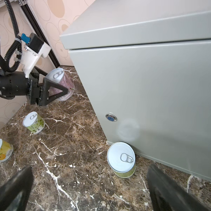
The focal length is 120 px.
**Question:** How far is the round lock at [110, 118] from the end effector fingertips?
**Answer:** roughly 7.0 inches

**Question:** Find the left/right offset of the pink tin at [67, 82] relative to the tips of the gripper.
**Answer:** 2.3 inches left

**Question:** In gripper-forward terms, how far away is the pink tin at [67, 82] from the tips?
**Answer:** roughly 10.7 inches

